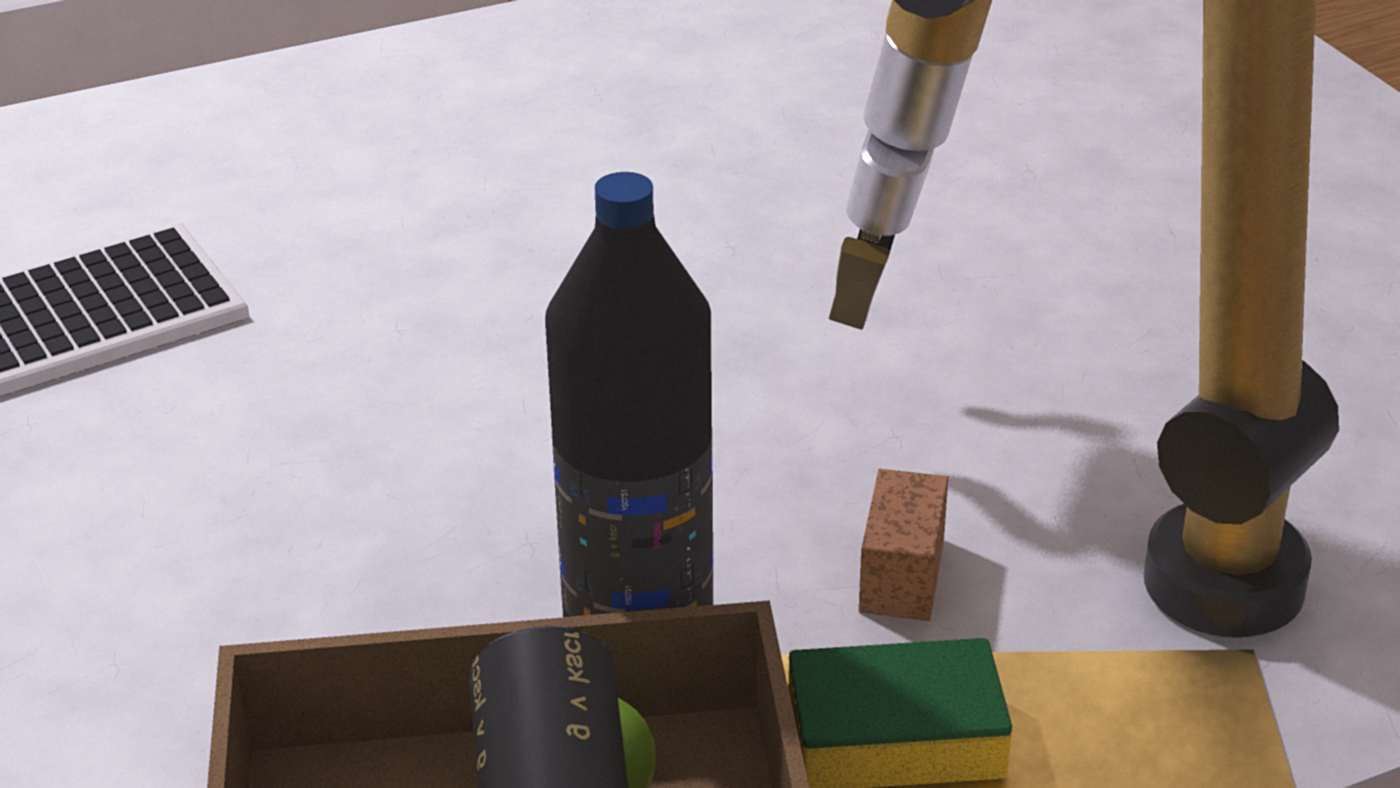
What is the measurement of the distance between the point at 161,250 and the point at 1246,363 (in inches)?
31.98

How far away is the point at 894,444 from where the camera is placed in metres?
1.49

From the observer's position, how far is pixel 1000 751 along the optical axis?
1226 millimetres

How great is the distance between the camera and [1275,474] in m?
1.26

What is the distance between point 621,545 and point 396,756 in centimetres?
17.4

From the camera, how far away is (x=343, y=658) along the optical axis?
1.23m

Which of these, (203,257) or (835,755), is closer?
(835,755)

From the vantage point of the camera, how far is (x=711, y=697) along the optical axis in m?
1.28

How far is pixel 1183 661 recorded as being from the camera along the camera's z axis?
4.315 feet

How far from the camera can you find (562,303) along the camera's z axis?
117.7 centimetres

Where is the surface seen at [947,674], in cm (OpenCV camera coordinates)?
(13.7, 15.5, 125.1)

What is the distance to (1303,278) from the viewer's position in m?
1.24

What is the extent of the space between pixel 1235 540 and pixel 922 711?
225 mm

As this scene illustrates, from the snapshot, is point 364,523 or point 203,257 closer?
point 364,523

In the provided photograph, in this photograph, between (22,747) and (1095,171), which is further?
(1095,171)

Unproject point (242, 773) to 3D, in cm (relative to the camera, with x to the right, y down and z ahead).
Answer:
(-24.5, 20.4, 121.6)

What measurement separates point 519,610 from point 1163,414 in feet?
1.51
